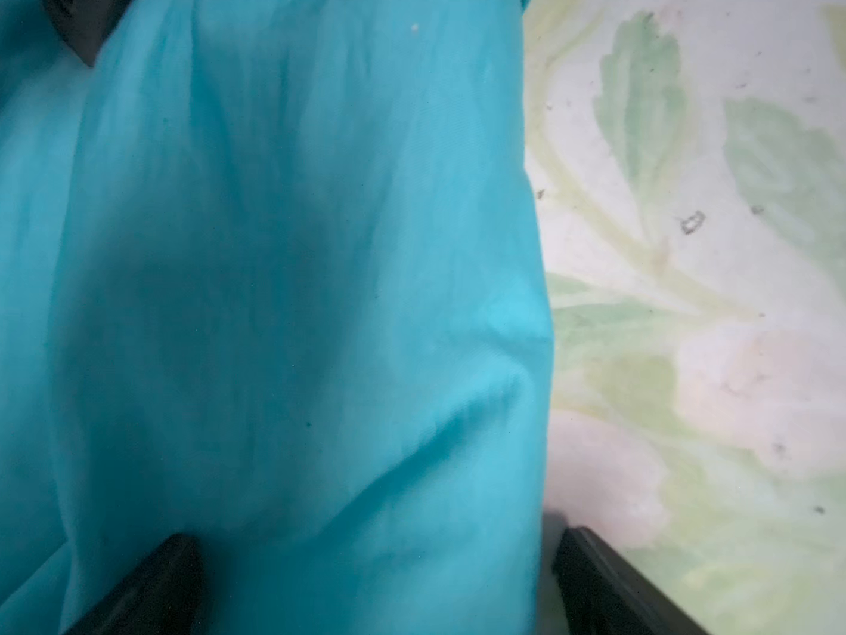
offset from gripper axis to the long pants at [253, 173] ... 3 cm to the left, 7 cm up
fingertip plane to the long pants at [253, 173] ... 4 cm
